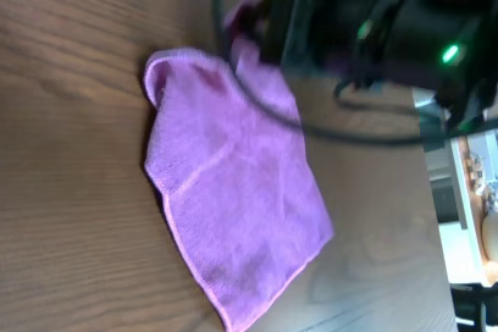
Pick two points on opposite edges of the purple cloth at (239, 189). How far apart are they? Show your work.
Actual size ≈ 26.7 cm
Endpoints: (182, 49), (281, 292)
Apparent size = sqrt((281 - 182)^2 + (292 - 49)^2) = 262 px
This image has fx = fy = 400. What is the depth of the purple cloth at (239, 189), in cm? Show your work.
Depth = focal length * actual size / apparent size = 400 * 26.7 / 262 = 40.8 cm
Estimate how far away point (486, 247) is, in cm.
126.5
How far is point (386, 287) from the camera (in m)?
0.644
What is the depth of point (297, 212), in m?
0.481
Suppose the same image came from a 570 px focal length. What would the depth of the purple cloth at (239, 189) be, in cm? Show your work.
Depth = focal length * actual size / apparent size = 570 * 26.7 / 262 = 58.1 cm
